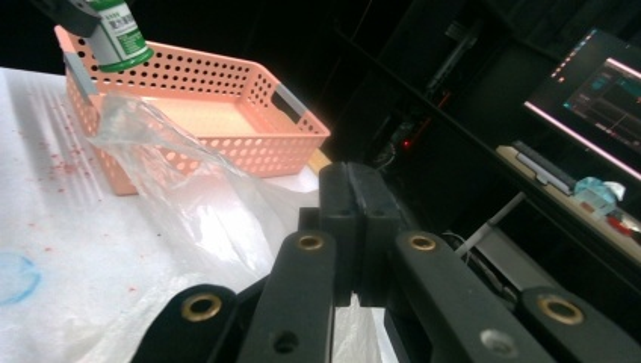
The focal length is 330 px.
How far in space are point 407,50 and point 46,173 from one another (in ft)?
4.681

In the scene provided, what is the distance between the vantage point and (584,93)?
1.272 metres

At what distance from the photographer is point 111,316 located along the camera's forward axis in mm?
247

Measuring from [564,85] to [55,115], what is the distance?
1.622 m

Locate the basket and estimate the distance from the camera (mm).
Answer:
[227,114], 556 mm

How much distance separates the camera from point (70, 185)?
0.315m

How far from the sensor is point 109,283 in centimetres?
26.4

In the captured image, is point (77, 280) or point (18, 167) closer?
point (77, 280)

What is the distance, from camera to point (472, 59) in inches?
73.01

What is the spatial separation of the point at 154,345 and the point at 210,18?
1444 mm

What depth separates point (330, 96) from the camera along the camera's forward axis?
59.45 inches

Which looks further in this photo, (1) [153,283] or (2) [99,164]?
(2) [99,164]

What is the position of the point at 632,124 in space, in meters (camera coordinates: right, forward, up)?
(1.141, 1.192, 0.206)

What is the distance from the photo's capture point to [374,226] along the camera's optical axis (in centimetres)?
7.7

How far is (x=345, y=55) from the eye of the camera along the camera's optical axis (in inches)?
55.96

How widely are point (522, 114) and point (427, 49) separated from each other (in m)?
0.644

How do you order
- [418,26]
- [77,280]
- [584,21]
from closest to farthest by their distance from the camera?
[77,280] < [418,26] < [584,21]

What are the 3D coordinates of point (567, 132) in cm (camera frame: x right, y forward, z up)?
(99.6, 131.0, 19.7)
